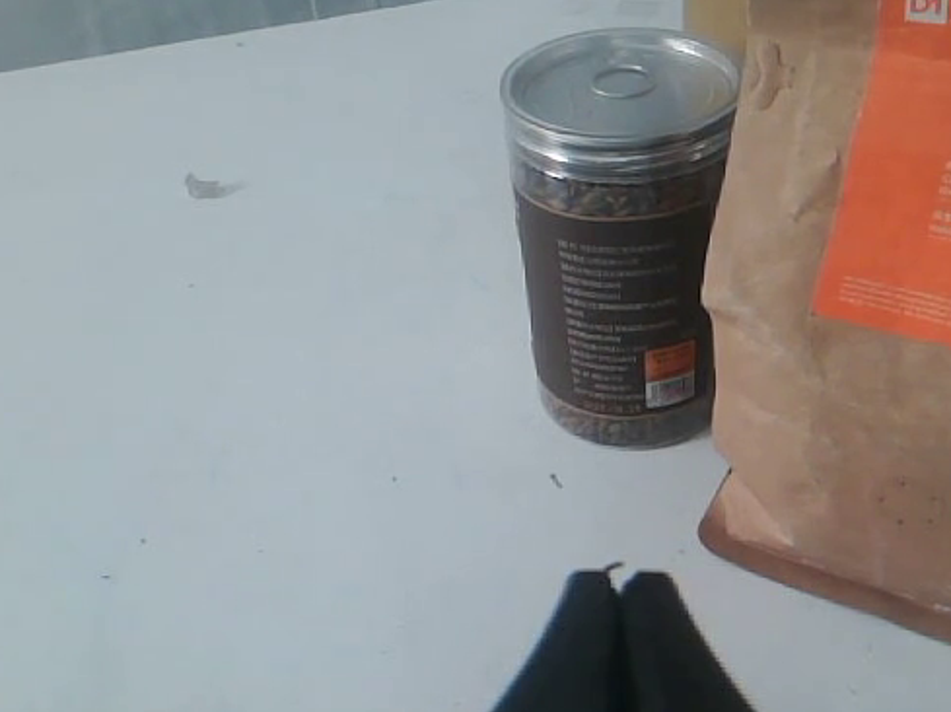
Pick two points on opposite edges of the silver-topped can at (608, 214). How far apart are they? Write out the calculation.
True span ≈ 13.4 cm
Edge pixels: (591, 441), (623, 30)
Apparent span = √((623 - 591)² + (441 - 30)²) = 412 px
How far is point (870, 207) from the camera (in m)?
0.220
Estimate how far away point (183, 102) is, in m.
0.582
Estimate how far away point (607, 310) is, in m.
0.290
